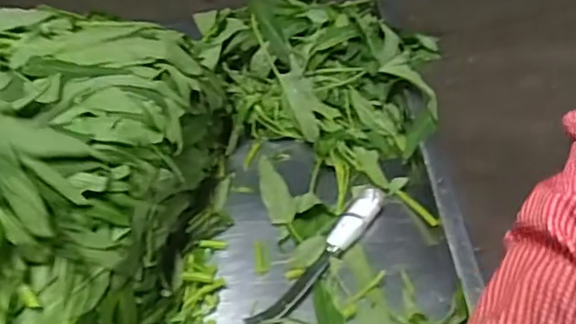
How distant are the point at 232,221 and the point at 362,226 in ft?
0.479

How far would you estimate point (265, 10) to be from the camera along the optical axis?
77.9cm

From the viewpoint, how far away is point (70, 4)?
77.46 inches

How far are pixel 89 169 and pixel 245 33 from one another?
1.043 ft

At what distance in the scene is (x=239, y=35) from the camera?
0.745 m

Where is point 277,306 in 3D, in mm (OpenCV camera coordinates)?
(-10, 140, 578)

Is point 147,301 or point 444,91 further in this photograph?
point 444,91

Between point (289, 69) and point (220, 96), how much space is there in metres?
0.099

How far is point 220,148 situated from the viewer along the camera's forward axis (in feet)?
2.341

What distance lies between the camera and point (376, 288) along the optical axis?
0.583 meters

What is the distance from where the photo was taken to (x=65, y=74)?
0.587 metres

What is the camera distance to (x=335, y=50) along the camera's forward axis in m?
0.729

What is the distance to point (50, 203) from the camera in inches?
18.37

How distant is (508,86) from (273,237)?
1190 mm

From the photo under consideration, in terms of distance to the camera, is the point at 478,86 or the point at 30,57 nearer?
the point at 30,57

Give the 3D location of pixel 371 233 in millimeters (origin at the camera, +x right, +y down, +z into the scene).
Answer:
(88, 76, 625)

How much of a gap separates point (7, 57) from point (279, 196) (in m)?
0.320

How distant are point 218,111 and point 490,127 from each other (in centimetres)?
103.1

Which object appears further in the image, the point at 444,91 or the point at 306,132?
the point at 444,91

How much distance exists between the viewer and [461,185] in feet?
4.777

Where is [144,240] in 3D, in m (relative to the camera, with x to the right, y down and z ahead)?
(-0.130, 0.072, 0.548)

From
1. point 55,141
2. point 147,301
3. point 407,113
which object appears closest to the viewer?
point 55,141

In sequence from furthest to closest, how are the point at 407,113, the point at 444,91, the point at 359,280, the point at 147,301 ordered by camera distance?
the point at 444,91, the point at 407,113, the point at 359,280, the point at 147,301
